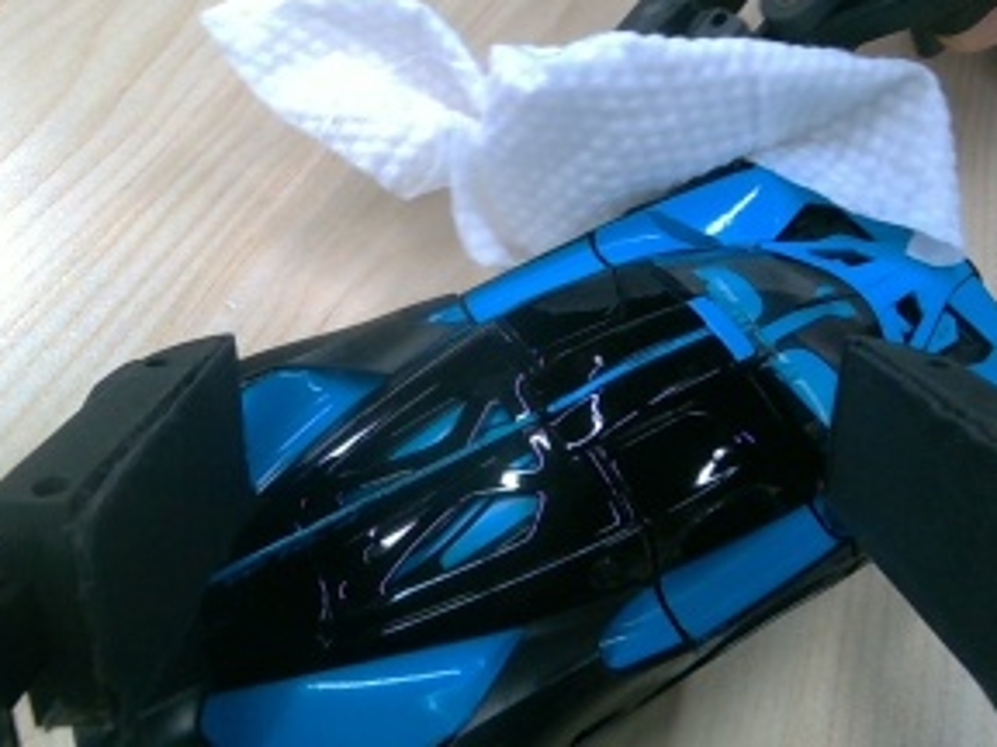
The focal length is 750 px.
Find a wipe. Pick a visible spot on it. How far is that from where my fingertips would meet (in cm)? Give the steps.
Where the fingertips would meet: at (528, 382), depth ≈ 11.4 cm
Wipe: at (631, 126), depth ≈ 12.3 cm
Forward = object depth − fingertip depth = 12.3 − 11.4 = 0.9 cm
Right of the fingertips ≈ 1.8 cm
Down from the fingertips ≈ -4.1 cm
Total distance = √(forward² + right² + down²) = √(0.9² + 1.8² + (-4.1)²) = 4.6 cm
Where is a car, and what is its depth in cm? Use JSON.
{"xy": [545, 472], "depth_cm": 9.3}
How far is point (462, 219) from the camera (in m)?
0.139
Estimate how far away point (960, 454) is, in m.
0.067
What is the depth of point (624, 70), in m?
0.116
